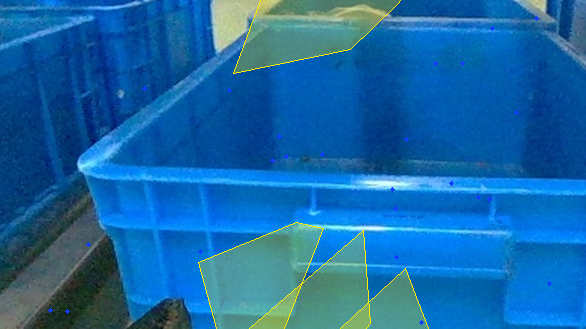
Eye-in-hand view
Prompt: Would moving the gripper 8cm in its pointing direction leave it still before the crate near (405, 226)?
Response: Yes

